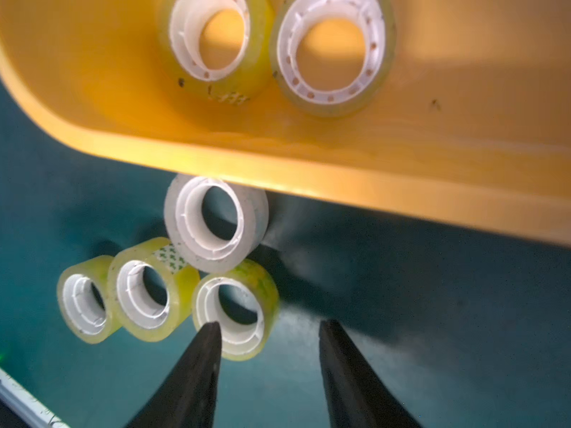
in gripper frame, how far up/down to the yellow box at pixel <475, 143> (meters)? up: 0.069
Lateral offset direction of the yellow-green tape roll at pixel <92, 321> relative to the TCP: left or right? left
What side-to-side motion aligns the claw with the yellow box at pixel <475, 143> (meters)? right: 0.076
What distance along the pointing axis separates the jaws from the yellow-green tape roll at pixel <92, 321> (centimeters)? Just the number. 3.8
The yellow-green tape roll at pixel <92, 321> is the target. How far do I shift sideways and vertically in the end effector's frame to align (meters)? left: 0.105, down: 0.035
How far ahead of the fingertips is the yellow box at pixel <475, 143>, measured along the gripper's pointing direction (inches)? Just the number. 1.0
